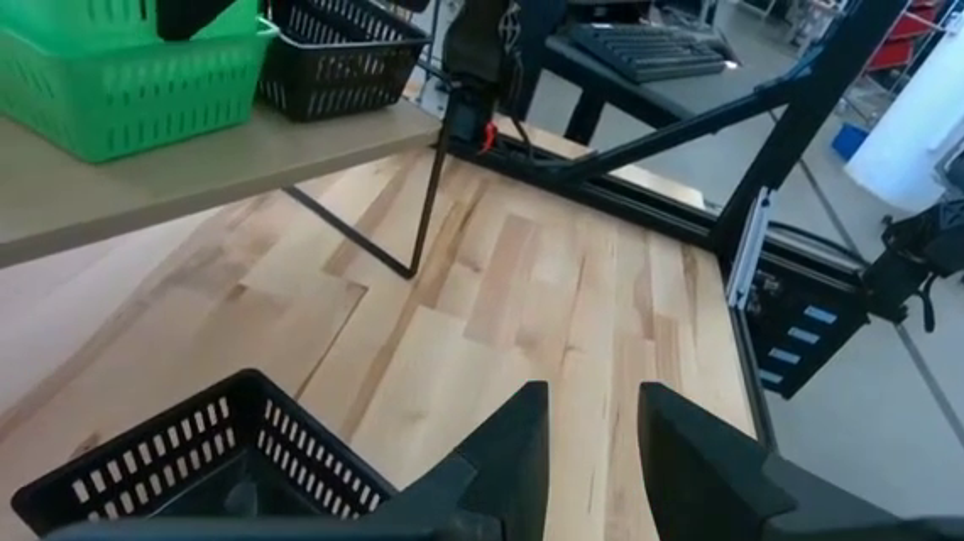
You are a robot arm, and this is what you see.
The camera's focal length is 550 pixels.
If the photo were rotated 180 degrees, which side would the green basket at (x=119, y=102) end up on, left or right? Right
Pushing it away from the image centre, which direction does the green basket at (x=119, y=102) go: right or left? Left
